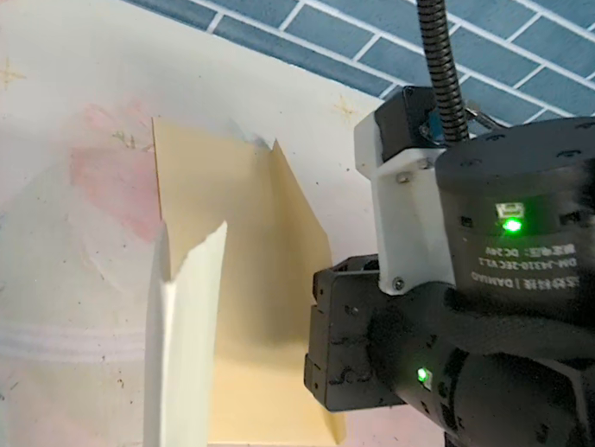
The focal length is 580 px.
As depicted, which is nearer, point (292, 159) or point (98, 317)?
point (98, 317)

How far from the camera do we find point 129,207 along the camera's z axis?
1.226ft

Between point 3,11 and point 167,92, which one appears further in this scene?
point 167,92

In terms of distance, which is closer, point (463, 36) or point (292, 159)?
point (292, 159)

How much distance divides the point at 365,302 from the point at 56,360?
6.42 inches

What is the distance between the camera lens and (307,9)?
56.5 cm

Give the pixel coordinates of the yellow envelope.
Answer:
(257,362)

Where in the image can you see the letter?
(179, 362)

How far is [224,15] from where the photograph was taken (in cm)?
54.9

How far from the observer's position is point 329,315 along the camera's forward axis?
0.954 ft

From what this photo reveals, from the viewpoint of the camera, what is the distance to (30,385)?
0.280 metres

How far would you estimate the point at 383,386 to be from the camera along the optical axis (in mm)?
304

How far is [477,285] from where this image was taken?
208 millimetres

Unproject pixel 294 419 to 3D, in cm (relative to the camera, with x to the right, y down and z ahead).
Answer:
(-0.6, 11.5, 37.6)

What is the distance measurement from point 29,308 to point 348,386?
17.2cm

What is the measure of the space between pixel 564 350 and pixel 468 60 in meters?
0.510

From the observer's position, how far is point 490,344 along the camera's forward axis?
0.697 feet

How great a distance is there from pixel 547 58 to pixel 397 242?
0.479 meters

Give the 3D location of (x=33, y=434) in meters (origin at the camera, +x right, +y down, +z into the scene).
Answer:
(-0.133, 0.099, 0.270)
